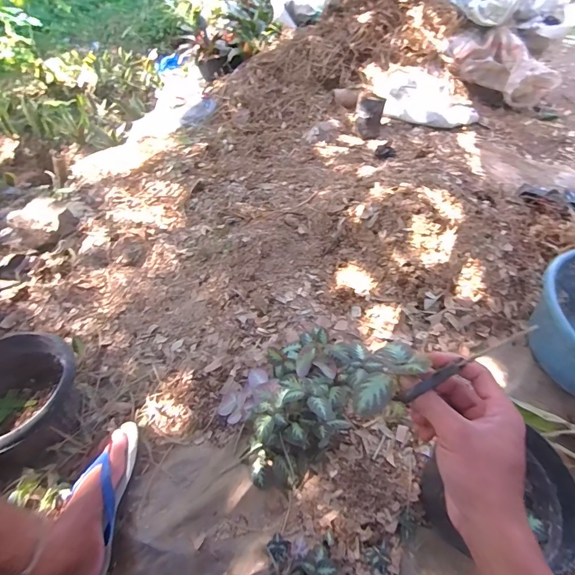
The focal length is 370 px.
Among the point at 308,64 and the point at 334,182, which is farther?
the point at 308,64

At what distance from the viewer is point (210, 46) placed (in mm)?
1956

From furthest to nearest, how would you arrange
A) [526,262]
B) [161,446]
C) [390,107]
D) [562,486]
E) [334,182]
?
[390,107], [334,182], [526,262], [161,446], [562,486]

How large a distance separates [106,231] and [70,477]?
806 millimetres

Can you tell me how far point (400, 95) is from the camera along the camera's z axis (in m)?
1.615

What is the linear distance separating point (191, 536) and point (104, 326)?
550mm

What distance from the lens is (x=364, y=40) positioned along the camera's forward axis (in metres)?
1.718

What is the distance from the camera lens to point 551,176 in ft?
4.684

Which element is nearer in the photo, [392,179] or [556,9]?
[392,179]

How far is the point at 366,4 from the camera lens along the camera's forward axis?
68.33 inches

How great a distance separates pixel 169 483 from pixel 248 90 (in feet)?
5.441

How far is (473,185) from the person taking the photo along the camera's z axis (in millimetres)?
1134

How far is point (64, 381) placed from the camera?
0.727 m

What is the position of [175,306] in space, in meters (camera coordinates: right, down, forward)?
(-0.300, 0.045, 1.014)

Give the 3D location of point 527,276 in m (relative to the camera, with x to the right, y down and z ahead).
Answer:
(0.649, -0.036, 1.022)

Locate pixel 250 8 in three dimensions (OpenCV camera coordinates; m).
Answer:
(-0.219, -1.661, 2.041)

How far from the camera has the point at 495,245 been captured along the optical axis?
101.2 centimetres

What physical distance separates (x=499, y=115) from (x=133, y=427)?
2016 mm

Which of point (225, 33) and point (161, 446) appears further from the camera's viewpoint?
point (225, 33)

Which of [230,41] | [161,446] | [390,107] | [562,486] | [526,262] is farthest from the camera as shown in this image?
[230,41]

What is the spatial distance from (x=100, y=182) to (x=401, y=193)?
1246 mm

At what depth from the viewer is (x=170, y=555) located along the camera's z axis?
2.201 ft

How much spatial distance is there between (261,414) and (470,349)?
52.4 centimetres
